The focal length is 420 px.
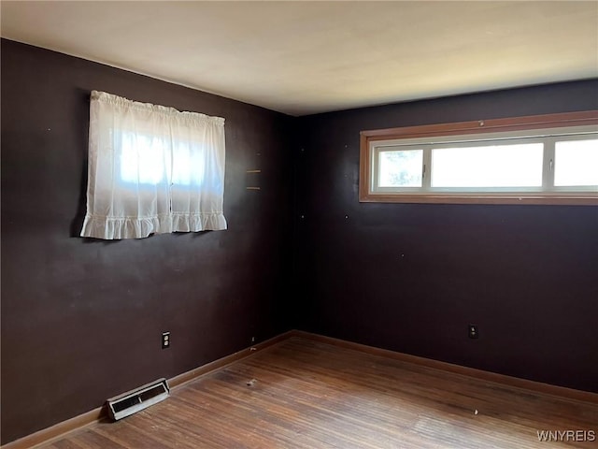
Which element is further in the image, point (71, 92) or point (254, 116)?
point (254, 116)

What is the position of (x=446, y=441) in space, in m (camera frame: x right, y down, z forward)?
(0.90, 1.32, 2.55)

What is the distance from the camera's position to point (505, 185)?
3.40 meters

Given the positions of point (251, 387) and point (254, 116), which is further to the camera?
point (254, 116)

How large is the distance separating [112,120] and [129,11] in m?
0.92

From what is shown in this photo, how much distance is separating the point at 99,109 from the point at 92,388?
5.90 ft

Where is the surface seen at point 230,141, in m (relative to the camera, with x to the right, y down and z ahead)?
(-0.61, -0.73, 3.70)

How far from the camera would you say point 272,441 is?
8.28 feet

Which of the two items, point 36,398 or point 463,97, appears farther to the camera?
point 463,97

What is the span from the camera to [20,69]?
2.32 m

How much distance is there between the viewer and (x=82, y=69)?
2609 millimetres

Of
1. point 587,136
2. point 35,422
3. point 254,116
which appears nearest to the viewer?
point 35,422

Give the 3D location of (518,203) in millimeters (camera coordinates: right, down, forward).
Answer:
(1718, -165, 3287)

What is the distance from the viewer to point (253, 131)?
13.0 feet

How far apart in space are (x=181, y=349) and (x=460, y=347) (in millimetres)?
2318

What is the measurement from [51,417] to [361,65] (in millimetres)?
2894

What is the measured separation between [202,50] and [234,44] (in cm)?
23

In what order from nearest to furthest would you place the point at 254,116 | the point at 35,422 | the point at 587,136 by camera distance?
the point at 35,422
the point at 587,136
the point at 254,116

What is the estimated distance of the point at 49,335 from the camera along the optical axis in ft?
8.22

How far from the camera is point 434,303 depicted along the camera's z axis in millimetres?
3691

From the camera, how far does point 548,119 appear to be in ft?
10.3

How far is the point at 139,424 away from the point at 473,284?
107 inches

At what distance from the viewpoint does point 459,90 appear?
3.31 m
